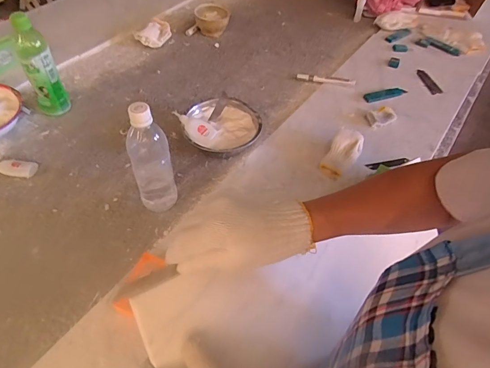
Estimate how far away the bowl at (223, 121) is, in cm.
74.0
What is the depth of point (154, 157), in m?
0.54
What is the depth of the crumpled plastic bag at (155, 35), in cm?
97.3
